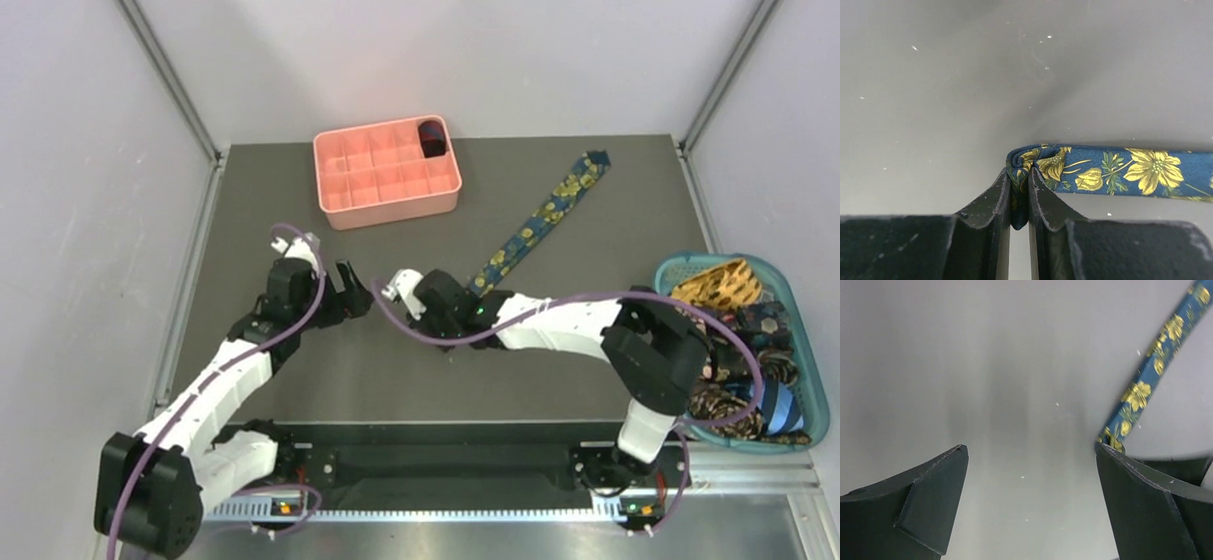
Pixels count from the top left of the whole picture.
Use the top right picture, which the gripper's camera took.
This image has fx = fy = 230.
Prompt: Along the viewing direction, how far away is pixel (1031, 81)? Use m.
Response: Roughly 0.164 metres from the viewpoint.

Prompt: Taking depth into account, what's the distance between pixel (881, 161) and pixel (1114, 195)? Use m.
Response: The distance is about 0.183 metres.

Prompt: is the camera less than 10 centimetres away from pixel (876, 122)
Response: no

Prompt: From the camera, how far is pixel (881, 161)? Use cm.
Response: 16.7 centimetres, roughly.

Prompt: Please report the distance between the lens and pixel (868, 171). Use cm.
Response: Depth: 16.8 centimetres.

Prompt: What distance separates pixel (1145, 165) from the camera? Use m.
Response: Roughly 0.167 metres.

